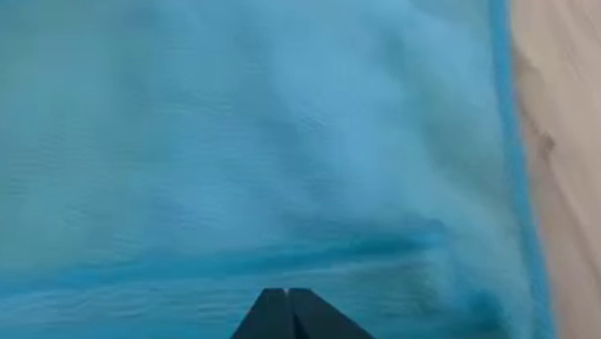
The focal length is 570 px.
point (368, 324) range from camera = 0.137 m.
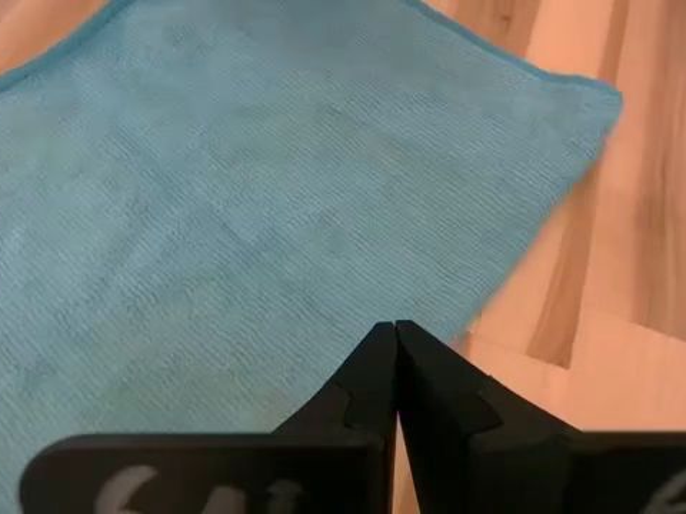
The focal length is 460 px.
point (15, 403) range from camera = 0.142 m.
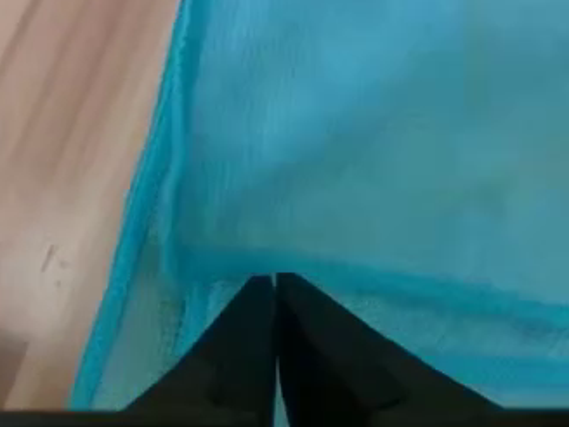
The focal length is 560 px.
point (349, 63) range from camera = 0.136 m.
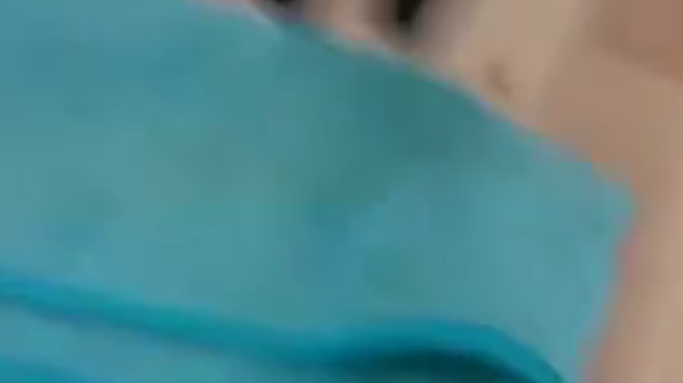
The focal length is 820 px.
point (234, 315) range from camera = 0.181 m.
